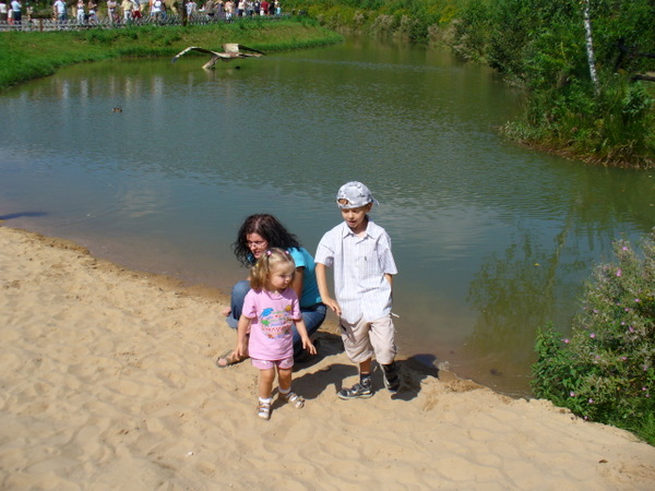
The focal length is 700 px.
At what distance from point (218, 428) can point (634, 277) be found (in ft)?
10.1

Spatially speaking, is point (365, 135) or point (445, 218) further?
point (365, 135)

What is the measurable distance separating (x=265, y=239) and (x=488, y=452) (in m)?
2.14

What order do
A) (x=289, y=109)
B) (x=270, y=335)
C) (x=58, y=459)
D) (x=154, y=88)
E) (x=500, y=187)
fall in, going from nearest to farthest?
(x=58, y=459)
(x=270, y=335)
(x=500, y=187)
(x=289, y=109)
(x=154, y=88)

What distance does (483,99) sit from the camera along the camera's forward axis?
22250mm

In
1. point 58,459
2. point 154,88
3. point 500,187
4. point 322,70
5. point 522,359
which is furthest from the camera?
point 322,70

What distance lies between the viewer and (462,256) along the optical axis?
8844 millimetres

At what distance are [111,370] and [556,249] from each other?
20.5ft

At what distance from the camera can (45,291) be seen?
271 inches

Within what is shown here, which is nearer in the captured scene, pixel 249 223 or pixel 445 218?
pixel 249 223

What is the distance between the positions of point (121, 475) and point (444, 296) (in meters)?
4.57

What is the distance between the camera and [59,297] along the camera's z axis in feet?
22.3

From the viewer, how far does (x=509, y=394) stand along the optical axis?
584 cm

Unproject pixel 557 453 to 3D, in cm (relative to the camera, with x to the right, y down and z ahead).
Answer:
(146, 132, 445)

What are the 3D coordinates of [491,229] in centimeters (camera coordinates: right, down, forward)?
(234, -23, 994)

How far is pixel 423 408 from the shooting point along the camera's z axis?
5.15m

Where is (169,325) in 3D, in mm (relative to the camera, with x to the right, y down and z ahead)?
(-1434, 730, 6348)

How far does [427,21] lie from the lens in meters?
52.7

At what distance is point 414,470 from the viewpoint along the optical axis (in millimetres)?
4223

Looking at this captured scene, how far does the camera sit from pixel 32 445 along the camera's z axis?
4.18 m

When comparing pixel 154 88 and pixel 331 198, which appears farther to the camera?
pixel 154 88

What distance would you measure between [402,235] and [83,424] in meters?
5.75

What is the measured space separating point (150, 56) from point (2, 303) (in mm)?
29851
